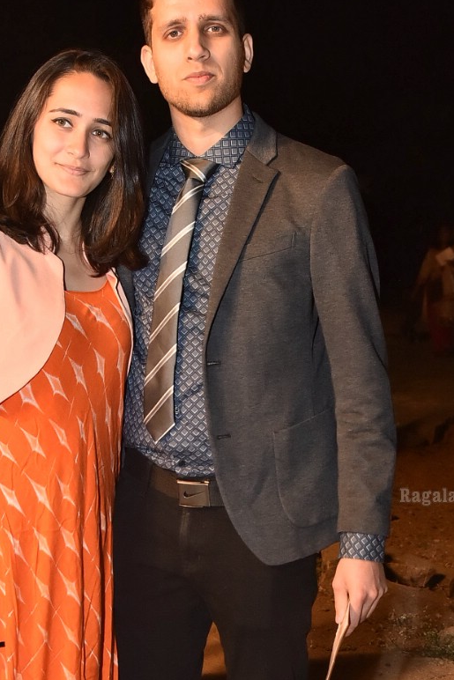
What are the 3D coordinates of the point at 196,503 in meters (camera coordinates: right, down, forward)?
(-0.07, 0.35, 2.57)

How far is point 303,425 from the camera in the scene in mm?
2573

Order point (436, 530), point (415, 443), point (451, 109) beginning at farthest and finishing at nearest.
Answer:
point (451, 109), point (415, 443), point (436, 530)

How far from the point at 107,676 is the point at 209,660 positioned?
8.46 feet

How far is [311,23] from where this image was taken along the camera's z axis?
2911 cm

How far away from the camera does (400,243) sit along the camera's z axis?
2674 cm

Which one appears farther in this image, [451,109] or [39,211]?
[451,109]

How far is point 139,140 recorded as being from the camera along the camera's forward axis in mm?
2638

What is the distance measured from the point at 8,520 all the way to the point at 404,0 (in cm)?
2824

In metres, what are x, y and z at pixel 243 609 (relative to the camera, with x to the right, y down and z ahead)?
(0.04, 0.58, 2.54)

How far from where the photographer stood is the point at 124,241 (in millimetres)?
2605

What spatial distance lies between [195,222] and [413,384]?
11.1 m

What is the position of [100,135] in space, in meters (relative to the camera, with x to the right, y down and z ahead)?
(-0.27, -0.43, 2.57)

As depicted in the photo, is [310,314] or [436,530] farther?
[436,530]

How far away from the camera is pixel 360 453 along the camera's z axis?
2464 millimetres

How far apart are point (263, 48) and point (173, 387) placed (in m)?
27.3

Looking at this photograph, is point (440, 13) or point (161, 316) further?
point (440, 13)

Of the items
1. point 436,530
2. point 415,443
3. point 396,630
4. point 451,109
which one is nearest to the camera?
point 396,630

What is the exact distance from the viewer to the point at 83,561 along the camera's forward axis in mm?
2475

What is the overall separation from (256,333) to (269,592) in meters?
0.55

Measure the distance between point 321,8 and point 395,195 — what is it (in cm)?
509

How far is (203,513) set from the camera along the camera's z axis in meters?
2.58

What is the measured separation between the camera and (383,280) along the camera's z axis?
25.5 metres
